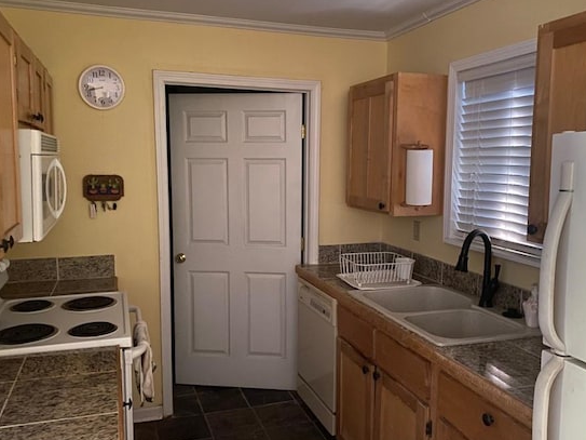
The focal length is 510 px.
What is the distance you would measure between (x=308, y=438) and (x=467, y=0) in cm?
256

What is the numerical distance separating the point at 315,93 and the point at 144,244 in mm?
1460

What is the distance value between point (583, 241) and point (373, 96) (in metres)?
2.09

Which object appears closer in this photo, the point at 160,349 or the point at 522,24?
the point at 522,24

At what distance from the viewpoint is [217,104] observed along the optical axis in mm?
3437

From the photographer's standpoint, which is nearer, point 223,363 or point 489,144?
point 489,144

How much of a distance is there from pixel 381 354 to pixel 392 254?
117 cm

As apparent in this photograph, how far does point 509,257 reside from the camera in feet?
7.84

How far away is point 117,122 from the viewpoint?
3.00m

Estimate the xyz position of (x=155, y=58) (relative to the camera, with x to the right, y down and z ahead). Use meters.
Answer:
(-0.81, -0.95, 3.04)

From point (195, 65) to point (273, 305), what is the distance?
1673 mm

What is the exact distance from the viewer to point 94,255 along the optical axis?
3039mm

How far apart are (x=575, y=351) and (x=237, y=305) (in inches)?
107

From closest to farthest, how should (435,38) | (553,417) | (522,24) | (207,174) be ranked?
1. (553,417)
2. (522,24)
3. (435,38)
4. (207,174)

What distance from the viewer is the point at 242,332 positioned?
3635 millimetres

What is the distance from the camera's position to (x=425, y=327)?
2446 millimetres

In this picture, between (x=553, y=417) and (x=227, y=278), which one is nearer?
(x=553, y=417)

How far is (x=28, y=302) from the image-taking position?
8.31 ft

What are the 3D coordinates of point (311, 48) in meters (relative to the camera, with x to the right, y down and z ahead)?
(0.12, -1.11, 3.34)

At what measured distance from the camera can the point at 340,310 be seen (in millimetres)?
2798

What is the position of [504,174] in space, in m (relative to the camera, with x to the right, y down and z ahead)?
(1.02, -0.22, 2.48)

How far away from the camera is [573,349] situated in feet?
3.70

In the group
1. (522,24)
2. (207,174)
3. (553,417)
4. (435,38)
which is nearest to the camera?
(553,417)
